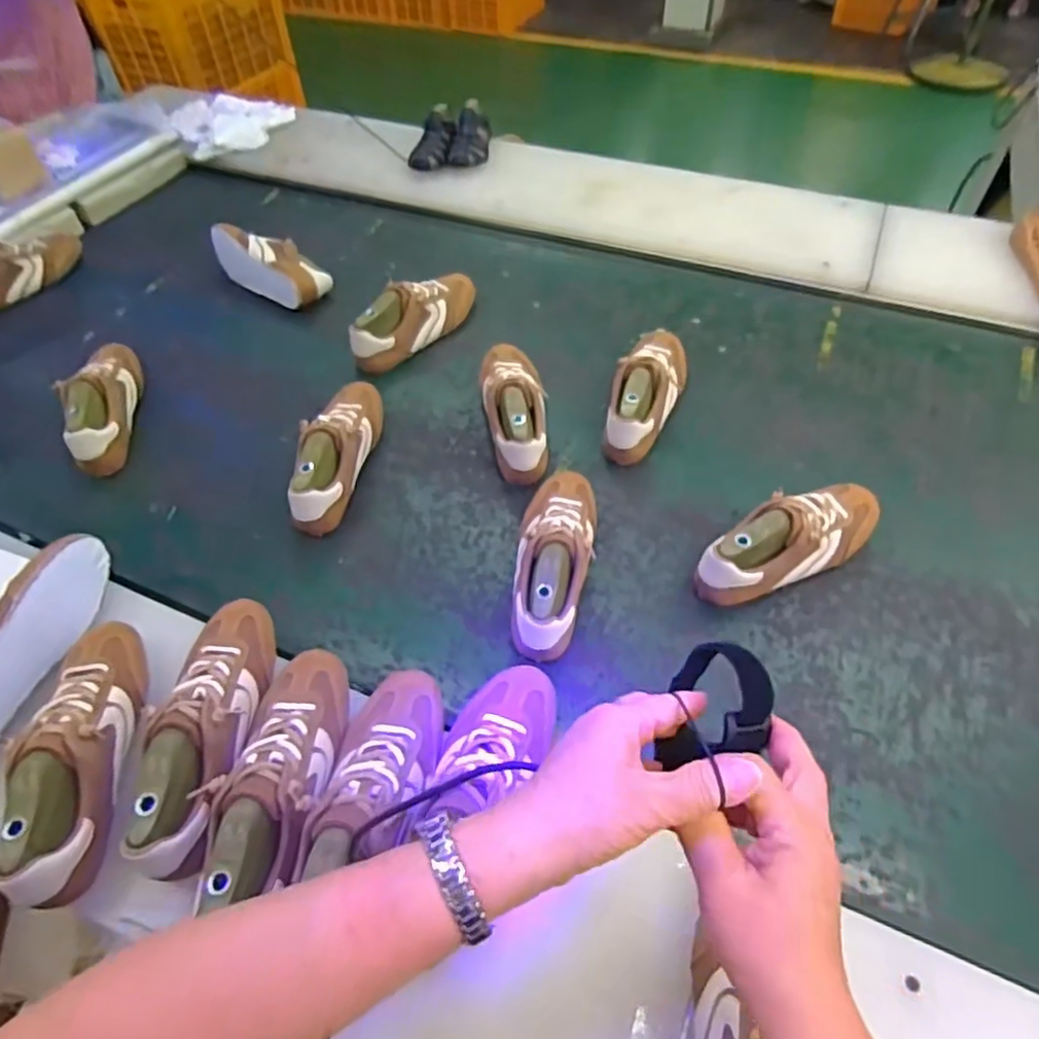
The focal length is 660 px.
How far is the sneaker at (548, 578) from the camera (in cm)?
71.9
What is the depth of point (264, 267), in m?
1.050
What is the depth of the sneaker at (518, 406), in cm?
86.8
